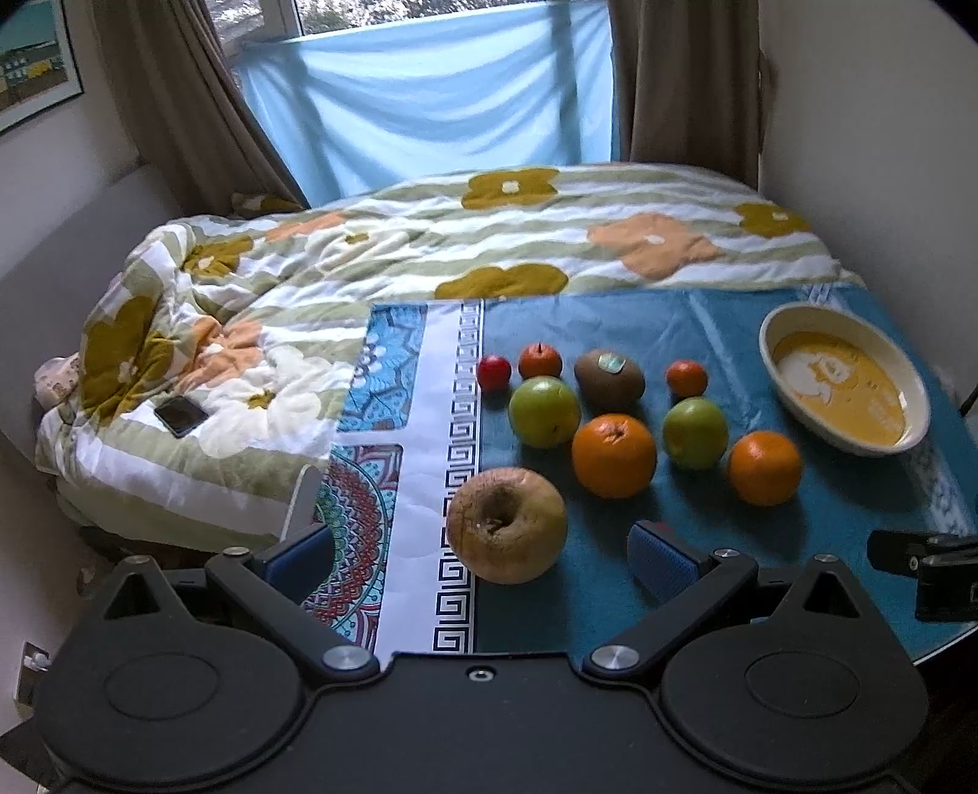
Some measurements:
For a 50 mm opening, is the wrinkled yellow apple located at 506,526 narrow enough? (Y/N)
Answer:
N
Out of the flowered quilt located at 367,257 and the empty cream bowl located at 847,342, which one is the farther away?
Answer:
the flowered quilt
I need to know which is nearer the camera, the dark phone located at 181,416 or the kiwi located at 610,379.
Answer:
the kiwi
